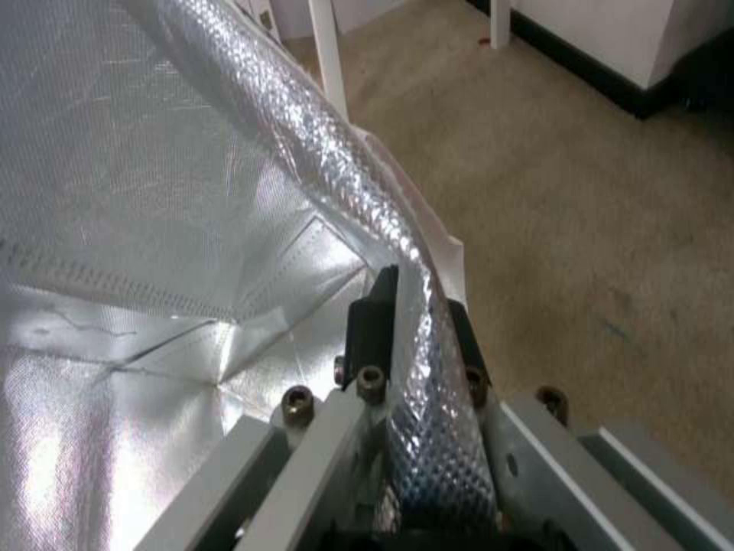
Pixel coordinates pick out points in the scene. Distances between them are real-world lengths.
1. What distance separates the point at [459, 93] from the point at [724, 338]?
27.2 in
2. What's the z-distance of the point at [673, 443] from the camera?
19.8 in
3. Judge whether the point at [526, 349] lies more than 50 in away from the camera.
no
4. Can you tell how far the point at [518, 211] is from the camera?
29.9 in
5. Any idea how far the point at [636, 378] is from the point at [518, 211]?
12.3 in
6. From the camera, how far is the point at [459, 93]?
39.4 in
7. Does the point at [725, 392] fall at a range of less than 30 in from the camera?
yes
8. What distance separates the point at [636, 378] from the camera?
21.8 in
